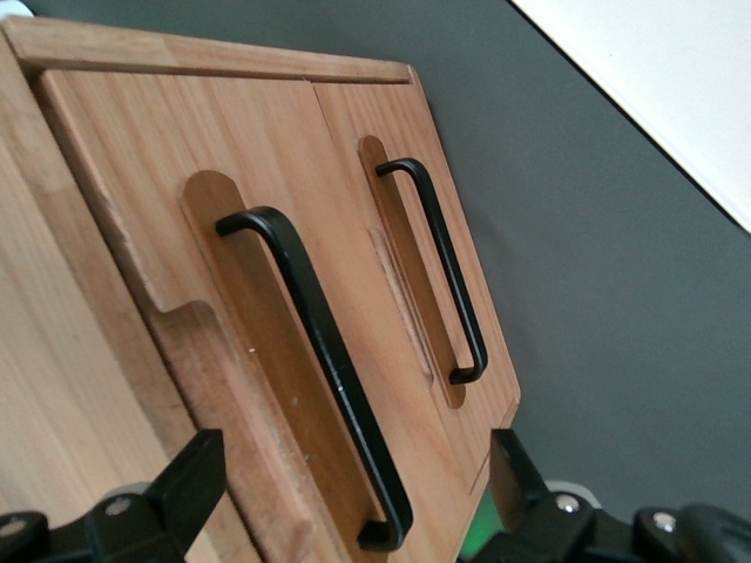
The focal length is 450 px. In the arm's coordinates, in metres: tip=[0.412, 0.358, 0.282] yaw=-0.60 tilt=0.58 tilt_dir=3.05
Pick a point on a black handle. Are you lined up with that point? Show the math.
Black handle: at (413, 167)
Spot straight below the gripper: (540, 223)
Gap right in the picture ~ -0.064 m
Gap up in the picture ~ 0.063 m
Picture right, in the arm's axes = (cos(yaw), sin(yaw)) = (cos(-0.60), sin(-0.60)) = (0.825, -0.565)
Picture up, in the arm's axes = (-sin(yaw), cos(yaw)) = (0.565, 0.825)
Move = gap right * picture right + gap up * picture up = -0.064 * (0.825, -0.565) + 0.063 * (0.565, 0.825) = (-0.017, 0.088) m
New position = tip + move = (0.412, 0.358) + (-0.017, 0.088) = (0.395, 0.446) m
Length of the move = sqrt((-0.017)**2 + 0.088**2) = 0.090 m
Lined up (within 0.02 m)? 0.090 >= 0.02, so no
